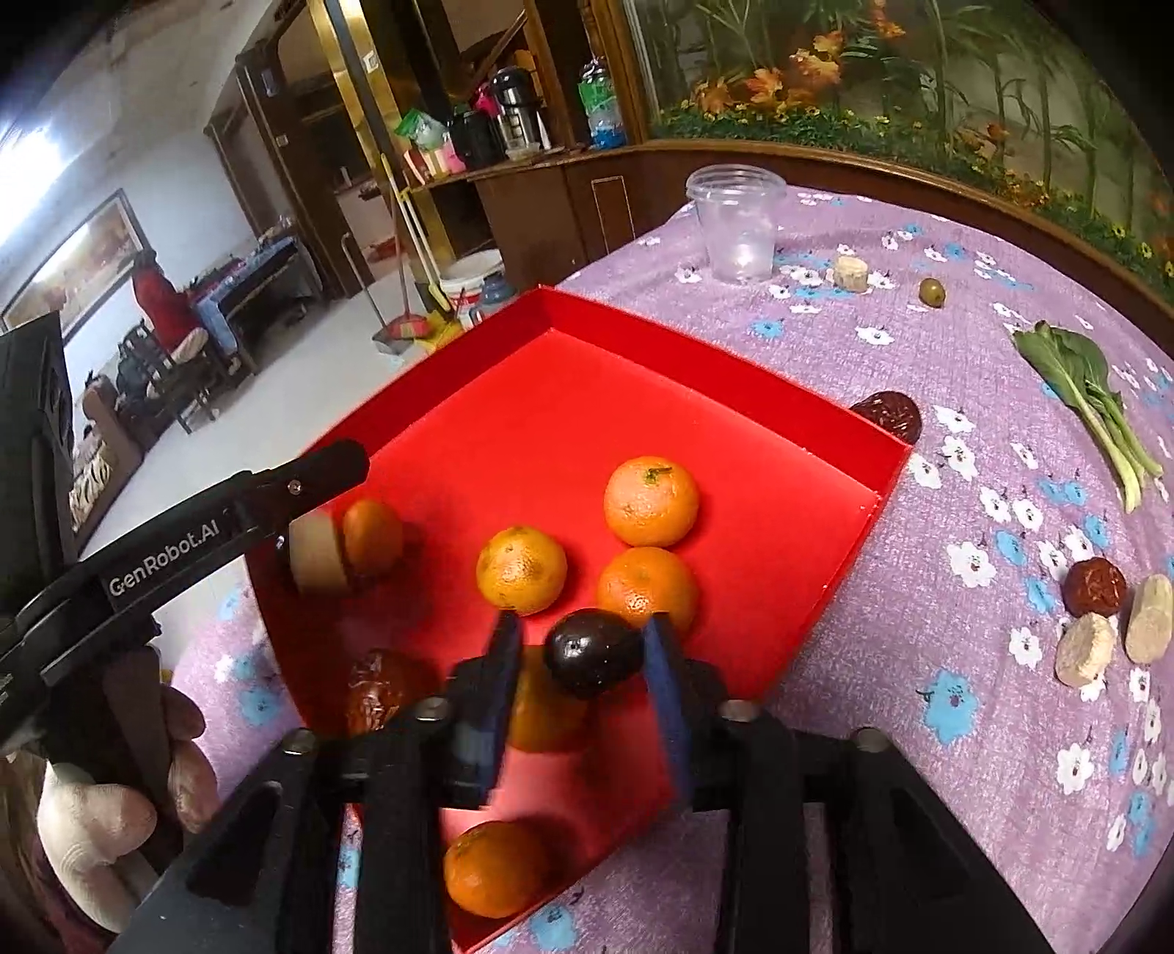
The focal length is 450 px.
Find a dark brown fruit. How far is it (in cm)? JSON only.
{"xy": [593, 650], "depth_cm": 10.6}
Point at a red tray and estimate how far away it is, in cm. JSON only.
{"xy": [515, 425], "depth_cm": 23.5}
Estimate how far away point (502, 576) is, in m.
0.154
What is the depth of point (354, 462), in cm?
15.2
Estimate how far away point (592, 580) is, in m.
0.175
